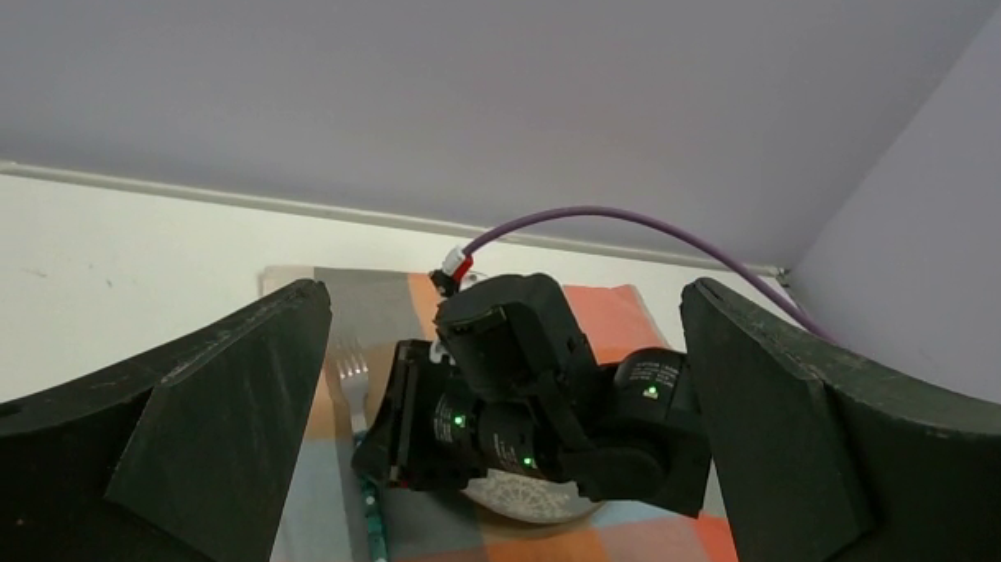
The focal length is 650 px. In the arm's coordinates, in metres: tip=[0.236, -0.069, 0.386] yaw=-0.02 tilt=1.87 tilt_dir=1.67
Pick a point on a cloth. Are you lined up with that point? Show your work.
Cloth: at (457, 552)
Spot straight below the gripper: below the image
Error right in the image: about 0.093 m
Error up in the image: about 0.160 m
Image right, in the arm's axes = (cos(yaw), sin(yaw)) = (cos(-0.02), sin(-0.02)) = (1.000, -0.020)
Image up, in the arm's axes = (-sin(yaw), cos(yaw)) = (0.020, 1.000)
Move = error right * image right + error up * image up = 0.093 * (1.000, -0.020) + 0.160 * (0.020, 1.000) = (0.096, 0.158) m
Goal = tip + move = (0.236, -0.069) + (0.096, 0.158) = (0.332, 0.089) m
Length of the move = sqrt(0.096^2 + 0.158^2) = 0.185 m
Lined up (within 0.02 m)? 0.185 >= 0.02, so no
